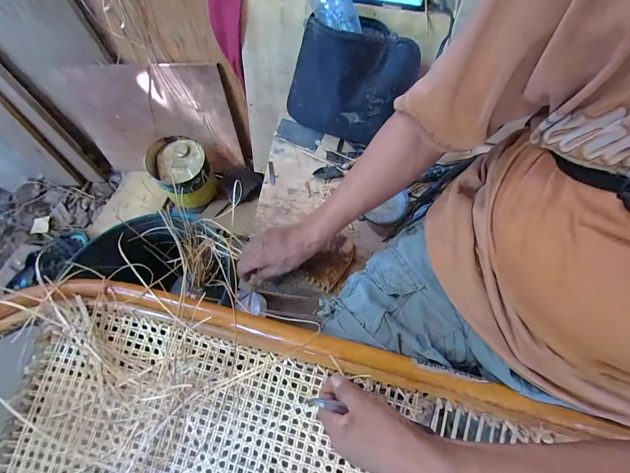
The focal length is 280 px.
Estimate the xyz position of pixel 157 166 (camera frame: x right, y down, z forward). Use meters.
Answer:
(-0.461, -0.204, 0.805)

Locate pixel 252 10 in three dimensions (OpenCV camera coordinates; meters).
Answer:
(-0.117, -0.426, 0.519)

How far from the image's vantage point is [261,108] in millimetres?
641

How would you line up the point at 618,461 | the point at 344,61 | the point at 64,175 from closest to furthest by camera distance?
1. the point at 618,461
2. the point at 344,61
3. the point at 64,175

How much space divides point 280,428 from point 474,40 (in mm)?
453

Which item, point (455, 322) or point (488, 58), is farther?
point (455, 322)

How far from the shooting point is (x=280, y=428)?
13.67 inches

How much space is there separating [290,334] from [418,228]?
241 mm

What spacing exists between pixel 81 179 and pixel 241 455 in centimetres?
121.5

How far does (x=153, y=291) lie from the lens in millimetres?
387

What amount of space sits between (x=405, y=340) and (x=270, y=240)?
0.226 meters

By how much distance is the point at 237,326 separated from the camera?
14.56 inches

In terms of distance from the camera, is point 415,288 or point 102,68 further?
point 102,68

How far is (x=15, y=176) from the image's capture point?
3.499ft

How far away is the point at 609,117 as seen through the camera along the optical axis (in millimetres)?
184

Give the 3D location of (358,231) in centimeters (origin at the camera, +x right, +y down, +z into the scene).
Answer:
(8.1, -1.0, 50.8)

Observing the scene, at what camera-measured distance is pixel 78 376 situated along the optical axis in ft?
1.203

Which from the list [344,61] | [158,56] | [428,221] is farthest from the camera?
[158,56]

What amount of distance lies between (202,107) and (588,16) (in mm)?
861

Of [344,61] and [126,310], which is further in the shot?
[344,61]

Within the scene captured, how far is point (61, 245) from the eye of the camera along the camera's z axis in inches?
32.55

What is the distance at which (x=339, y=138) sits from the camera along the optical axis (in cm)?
55.9

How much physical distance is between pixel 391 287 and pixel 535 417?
0.716 ft
